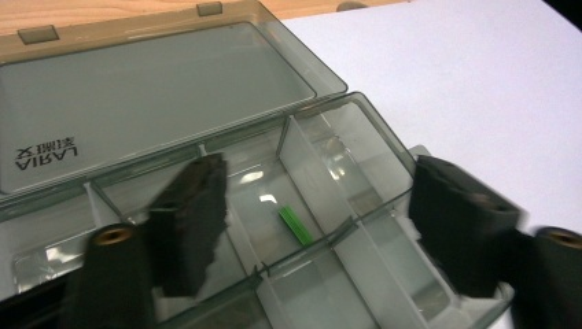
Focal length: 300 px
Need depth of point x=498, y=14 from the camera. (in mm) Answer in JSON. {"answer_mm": 331}
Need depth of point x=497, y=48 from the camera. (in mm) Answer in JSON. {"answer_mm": 298}
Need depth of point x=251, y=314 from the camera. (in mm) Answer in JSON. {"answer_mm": 143}
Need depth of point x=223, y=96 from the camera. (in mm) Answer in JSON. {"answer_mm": 200}
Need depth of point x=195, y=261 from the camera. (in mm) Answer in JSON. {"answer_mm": 76}
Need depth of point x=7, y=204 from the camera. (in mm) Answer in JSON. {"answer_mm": 120}
